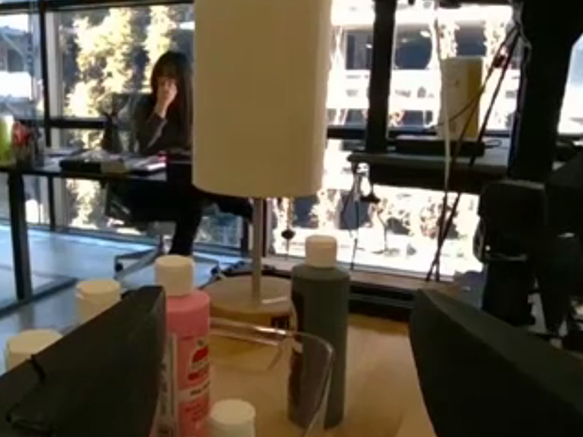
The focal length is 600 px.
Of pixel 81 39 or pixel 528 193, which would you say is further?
pixel 81 39

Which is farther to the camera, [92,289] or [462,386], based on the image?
[92,289]

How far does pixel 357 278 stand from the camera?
2.825 feet

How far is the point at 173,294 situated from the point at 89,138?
3695 mm

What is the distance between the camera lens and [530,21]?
0.587 m

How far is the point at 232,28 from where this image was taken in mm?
619

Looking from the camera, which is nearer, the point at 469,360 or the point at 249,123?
the point at 469,360

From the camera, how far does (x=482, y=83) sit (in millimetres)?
1466

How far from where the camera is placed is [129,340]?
80mm

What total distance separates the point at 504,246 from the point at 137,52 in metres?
3.353

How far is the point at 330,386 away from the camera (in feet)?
1.678

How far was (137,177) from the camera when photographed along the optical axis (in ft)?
7.120

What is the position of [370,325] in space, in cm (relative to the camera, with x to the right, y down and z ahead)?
(9.5, 13.2, 74.8)

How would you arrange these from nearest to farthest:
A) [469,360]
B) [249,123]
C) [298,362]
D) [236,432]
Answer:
[469,360]
[236,432]
[298,362]
[249,123]

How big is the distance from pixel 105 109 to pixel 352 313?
131.95 inches

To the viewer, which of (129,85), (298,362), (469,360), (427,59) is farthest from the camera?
(129,85)

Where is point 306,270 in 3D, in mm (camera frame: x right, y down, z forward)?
(11, 44, 501)

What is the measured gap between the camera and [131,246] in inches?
148.13

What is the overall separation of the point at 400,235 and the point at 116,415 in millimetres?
3185

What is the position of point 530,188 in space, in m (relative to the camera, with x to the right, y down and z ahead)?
(0.165, -0.021, 0.431)

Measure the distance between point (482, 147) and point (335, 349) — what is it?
2.819ft

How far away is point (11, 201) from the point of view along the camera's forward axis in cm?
274.3

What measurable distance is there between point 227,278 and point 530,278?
14.70 inches
